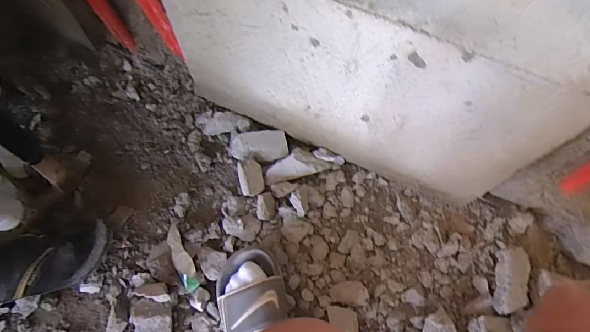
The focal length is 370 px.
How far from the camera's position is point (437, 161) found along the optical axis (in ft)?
1.898

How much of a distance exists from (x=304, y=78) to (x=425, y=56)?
0.608 ft

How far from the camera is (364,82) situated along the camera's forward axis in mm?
488

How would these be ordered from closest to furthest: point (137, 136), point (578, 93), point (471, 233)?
point (578, 93) < point (471, 233) < point (137, 136)

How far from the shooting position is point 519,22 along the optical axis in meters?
0.323

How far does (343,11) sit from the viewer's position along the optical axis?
0.400 meters

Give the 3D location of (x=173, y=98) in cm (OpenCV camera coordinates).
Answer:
(-25.2, -14.1, 76.3)

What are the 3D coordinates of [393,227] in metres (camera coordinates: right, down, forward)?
(0.179, 0.113, 0.674)

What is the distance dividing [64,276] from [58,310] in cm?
6.3

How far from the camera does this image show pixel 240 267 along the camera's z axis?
58.6 cm

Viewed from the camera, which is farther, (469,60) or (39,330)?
(39,330)

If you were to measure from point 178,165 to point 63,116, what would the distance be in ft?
0.827

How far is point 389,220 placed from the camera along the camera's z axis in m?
0.678

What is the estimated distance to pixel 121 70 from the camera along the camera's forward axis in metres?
0.783

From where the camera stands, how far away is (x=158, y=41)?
743 millimetres

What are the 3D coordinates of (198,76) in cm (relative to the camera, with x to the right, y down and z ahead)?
(-17.6, -16.4, 67.6)

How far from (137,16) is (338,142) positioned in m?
0.440

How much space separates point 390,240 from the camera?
2.170 feet

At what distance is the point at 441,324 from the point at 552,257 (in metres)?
0.258

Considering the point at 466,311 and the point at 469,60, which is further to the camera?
the point at 466,311

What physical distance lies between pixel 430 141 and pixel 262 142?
0.310 m

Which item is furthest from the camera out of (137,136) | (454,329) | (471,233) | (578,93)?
(137,136)

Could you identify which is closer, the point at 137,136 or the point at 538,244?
the point at 538,244
